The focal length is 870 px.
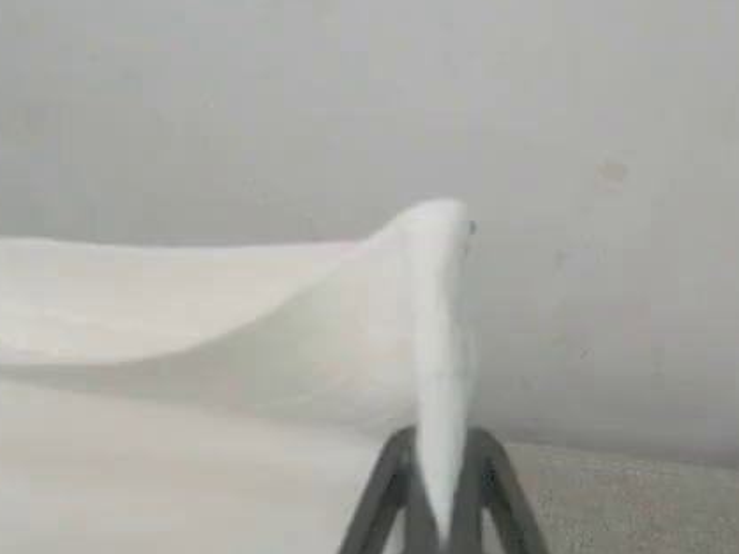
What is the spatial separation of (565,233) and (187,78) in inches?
6.11

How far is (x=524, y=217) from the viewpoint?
0.35 metres

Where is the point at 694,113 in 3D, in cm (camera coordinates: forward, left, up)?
(29.5, -11.1, 5.6)

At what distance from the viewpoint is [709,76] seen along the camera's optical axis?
282mm

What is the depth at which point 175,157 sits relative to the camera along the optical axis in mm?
362

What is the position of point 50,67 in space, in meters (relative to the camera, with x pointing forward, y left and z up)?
(0.340, 0.117, 0.076)

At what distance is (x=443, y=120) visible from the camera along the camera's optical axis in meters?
0.32

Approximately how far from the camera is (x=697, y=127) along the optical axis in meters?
0.30

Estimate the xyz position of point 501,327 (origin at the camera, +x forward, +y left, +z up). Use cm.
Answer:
(40.0, -6.1, -2.4)

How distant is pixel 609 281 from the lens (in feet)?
1.20

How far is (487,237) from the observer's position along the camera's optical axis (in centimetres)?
35.9

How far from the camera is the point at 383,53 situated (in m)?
0.30

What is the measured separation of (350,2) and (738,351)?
0.755ft

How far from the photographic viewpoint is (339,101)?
0.32 m
